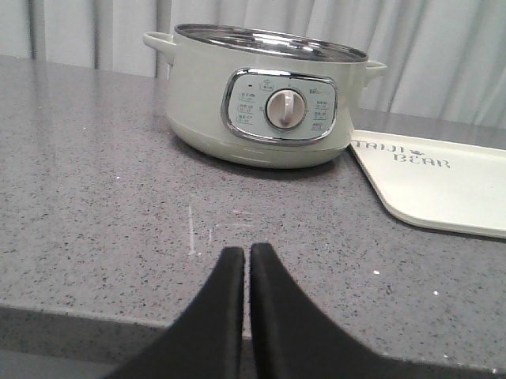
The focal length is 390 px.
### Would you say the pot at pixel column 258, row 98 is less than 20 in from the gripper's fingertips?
yep

